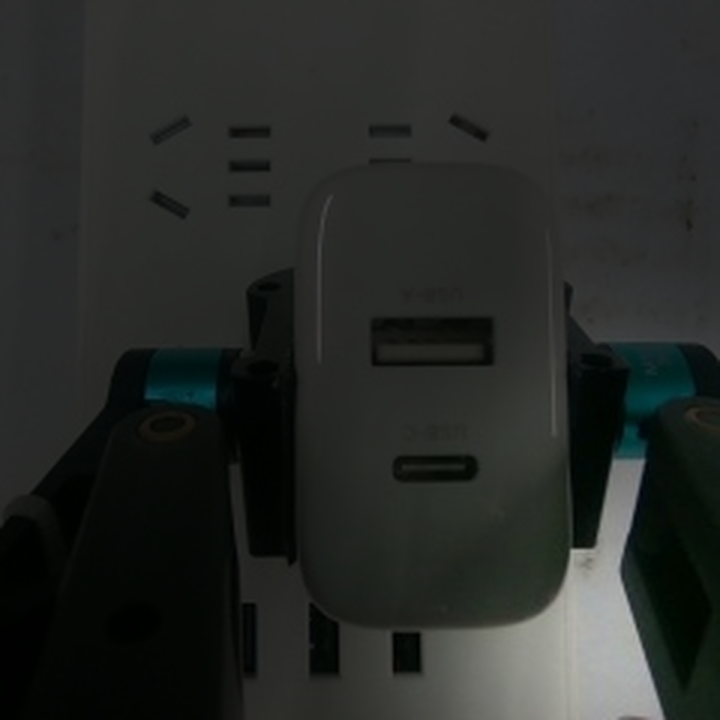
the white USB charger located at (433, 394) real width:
3 cm.
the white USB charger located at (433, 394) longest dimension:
6 cm.
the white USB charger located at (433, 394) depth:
8 cm.
